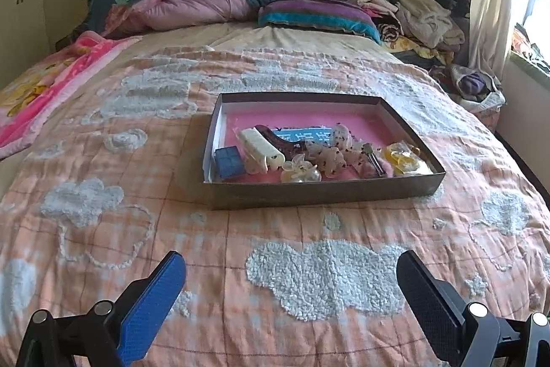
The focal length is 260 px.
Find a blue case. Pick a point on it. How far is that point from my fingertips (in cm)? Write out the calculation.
Where the fingertips would meet: at (288, 251), depth: about 13.1 cm
Blue case: at (229, 164), depth: about 29.8 cm
Ahead = object depth - fingertip depth = 29.8 - 13.1 = 16.7 cm
Right of the fingertips: about -7.0 cm
Down from the fingertips: about -5.7 cm
Total distance = sqrt(ahead^2 + right^2 + down^2) = sqrt(16.7^2 + (-7.0)^2 + (-5.7)^2) = 19.0 cm
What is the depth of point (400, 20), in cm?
139.9
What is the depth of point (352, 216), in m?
0.29
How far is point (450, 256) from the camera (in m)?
0.26
